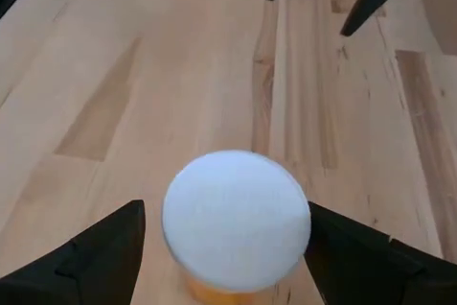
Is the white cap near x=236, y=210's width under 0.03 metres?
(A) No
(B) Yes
A
